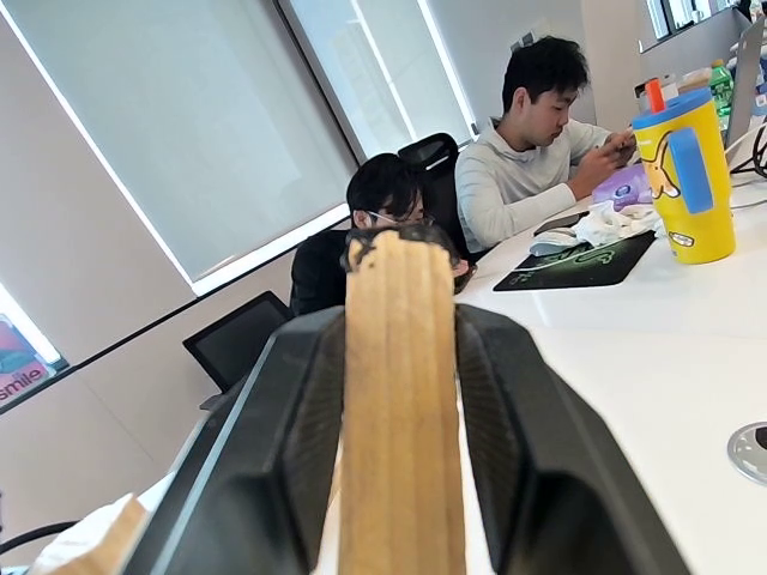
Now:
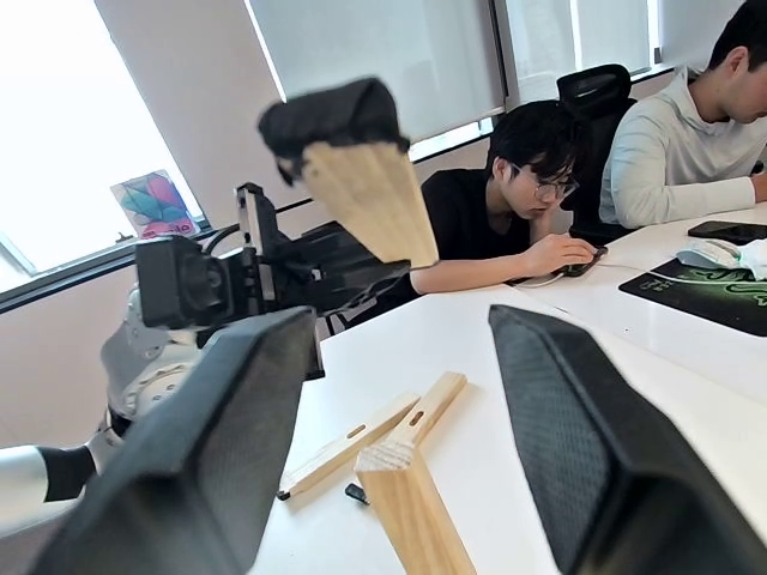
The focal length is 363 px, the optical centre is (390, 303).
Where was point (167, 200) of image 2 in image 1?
[8, 347]
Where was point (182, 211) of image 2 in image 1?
[30, 355]
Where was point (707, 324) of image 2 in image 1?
[571, 290]
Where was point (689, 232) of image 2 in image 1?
[534, 233]
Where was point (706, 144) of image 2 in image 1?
[525, 169]
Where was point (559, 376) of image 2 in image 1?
on the gripper
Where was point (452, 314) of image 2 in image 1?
hidden
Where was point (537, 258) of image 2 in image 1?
hidden
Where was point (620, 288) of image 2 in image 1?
[494, 289]
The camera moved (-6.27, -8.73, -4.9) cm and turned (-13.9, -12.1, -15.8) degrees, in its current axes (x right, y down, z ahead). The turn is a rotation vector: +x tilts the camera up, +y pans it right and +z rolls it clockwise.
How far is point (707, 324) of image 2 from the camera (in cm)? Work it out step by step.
Match in image 1: (571, 290)
Lens distortion: small
With the camera's turn undone = (571, 290) rotated by (13.9, 12.1, 15.8) degrees = (694, 263)
Disparity in y = 263 - 324 = -61 px
Pixels from centre = 263 - 303 = -40 px
Depth = (focal length · move down - pixels from centre · move ahead) / disparity = (363 · (-8.73) - (-40) · (-4.9)) / (-61) = (-3168.99 - 196) / (-61) = -3364.99 / (-61) = 55.2 cm
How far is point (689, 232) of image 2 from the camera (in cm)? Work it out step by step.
Match in image 1: (534, 233)
Lens distortion: small
With the camera's turn undone = (534, 233) rotated by (13.9, 12.1, 15.8) degrees = (678, 185)
Disparity in y = 185 - 232 = -47 px
Pixels from centre = 185 - 303 = -118 px
Depth = (focal length · move down - pixels from centre · move ahead) / disparity = (363 · (-8.73) - (-118) · (-4.9)) / (-47) = (-3168.99 - 578.2) / (-47) = -3747.19 / (-47) = 79.7 cm
